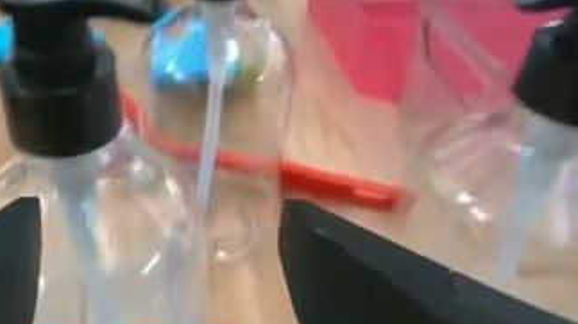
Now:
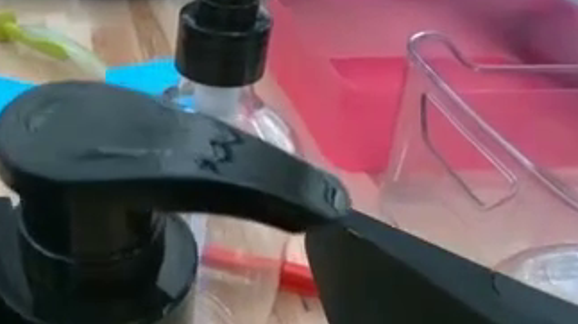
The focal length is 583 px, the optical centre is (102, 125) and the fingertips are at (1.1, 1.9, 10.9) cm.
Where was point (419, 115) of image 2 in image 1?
[422, 39]
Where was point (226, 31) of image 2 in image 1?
out of view
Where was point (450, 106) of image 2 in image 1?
[446, 26]
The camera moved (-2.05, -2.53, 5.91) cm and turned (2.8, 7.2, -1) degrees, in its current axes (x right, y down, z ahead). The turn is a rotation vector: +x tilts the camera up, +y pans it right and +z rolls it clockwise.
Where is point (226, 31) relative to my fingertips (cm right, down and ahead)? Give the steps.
Same point in image 1: out of view, so can't triangulate
Depth ~ 18.7 cm
Right of the camera = (x - centre x) * depth / focal length = (226 - 102) * 18.7 / 583 = 4.0 cm
Down from the camera = (y - centre y) * depth / focal length = (31 - 125) * 18.7 / 583 = -3.0 cm
From the fingertips = (right, down, depth) - fingertips = (4.0, -3.0, 18.7) - (1.1, 1.9, 10.9) = (2.9, -4.9, 7.8) cm
Is that point where the fingertips would close? no
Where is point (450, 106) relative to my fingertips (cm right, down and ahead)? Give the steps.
Same point in image 1: (446, 26)
Lens distortion: small
Corrected for the turn = (446, 26) rotated by (-2.8, -7.2, 1) degrees = (353, 65)
Shift in x = 353 - 450 = -97 px
Pixels from centre = 353 - 102 = 251 px
Depth = (focal length * move right - pixels from centre * move ahead) / shift = (583 * (-2.05) - 251 * 5.91) / (-97) = (-1195.15 - 1483.41) / (-97) = -2678.56 / (-97) = 27.6 cm
Right of the camera = (x - centre x) * depth / focal length = (450 - 102) * 27.6 / 583 = 16.5 cm
Down from the camera = (y - centre y) * depth / focal length = (106 - 125) * 27.6 / 583 = -0.9 cm
From the fingertips = (right, down, depth) - fingertips = (16.5, -0.9, 27.6) - (1.1, 1.9, 10.9) = (15.4, -2.8, 16.7) cm
Is that point where the fingertips would close? no
